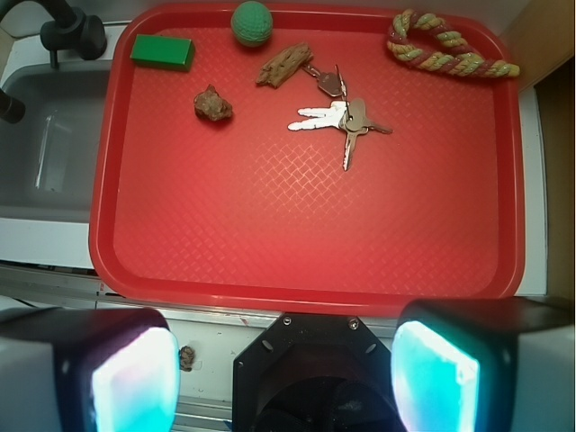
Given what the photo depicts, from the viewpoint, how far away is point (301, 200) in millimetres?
286

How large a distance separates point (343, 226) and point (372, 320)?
0.092 metres

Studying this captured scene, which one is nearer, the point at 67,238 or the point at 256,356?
the point at 256,356

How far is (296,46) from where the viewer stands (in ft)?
0.951

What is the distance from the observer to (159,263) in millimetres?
289

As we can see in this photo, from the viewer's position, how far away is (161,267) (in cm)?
28.8

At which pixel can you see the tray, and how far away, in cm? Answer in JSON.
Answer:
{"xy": [297, 234], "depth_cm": 28.4}

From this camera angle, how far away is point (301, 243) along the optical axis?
0.283 metres

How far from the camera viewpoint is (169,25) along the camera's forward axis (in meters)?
0.306

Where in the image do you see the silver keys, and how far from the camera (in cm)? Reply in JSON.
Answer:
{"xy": [337, 118], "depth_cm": 28.9}

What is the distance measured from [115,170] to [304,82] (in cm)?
21.1

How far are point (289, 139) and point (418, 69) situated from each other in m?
0.153

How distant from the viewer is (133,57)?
292 millimetres

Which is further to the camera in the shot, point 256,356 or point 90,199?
point 90,199

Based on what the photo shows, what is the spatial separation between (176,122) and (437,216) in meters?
0.274

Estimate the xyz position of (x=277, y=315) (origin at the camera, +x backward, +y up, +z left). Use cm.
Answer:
(-28.2, -9.0, -0.4)

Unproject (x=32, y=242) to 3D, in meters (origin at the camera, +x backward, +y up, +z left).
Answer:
(-0.303, -0.024, 0.260)

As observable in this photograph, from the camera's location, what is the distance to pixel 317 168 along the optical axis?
288 mm
